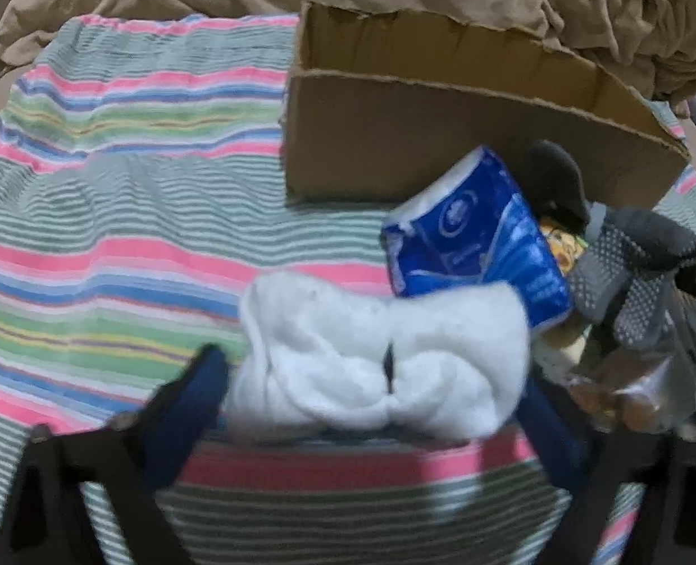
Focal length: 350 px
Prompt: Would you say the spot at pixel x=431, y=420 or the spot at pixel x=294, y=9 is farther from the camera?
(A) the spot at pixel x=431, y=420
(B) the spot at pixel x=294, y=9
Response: (B)

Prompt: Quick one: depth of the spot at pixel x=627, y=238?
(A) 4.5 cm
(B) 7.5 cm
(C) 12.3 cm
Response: (C)

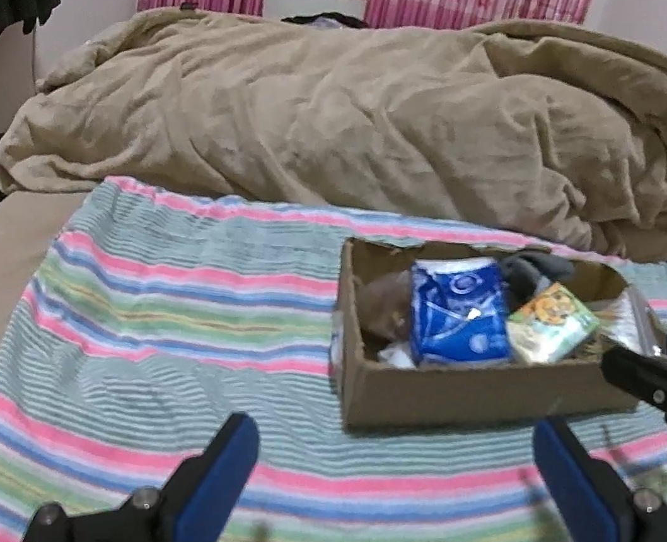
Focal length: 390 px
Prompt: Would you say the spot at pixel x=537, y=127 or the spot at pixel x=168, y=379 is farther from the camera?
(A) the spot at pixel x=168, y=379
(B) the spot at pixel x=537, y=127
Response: (B)

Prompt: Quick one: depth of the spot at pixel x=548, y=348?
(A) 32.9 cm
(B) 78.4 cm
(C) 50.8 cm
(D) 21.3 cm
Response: (D)

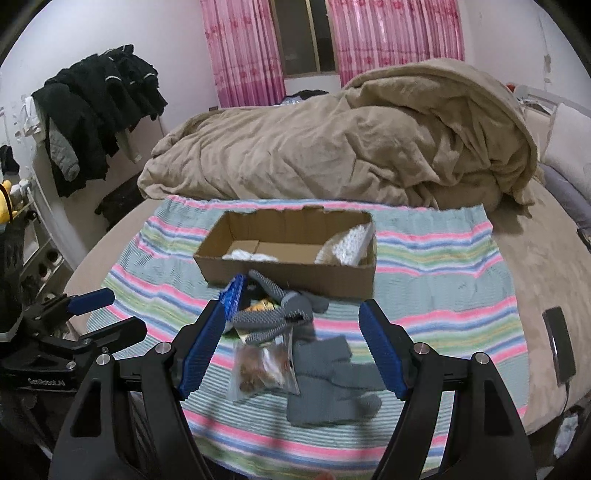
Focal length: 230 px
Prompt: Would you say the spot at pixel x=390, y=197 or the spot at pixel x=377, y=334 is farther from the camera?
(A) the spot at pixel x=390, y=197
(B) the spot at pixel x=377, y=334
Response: (A)

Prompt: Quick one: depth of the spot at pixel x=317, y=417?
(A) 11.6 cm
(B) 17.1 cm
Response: (B)

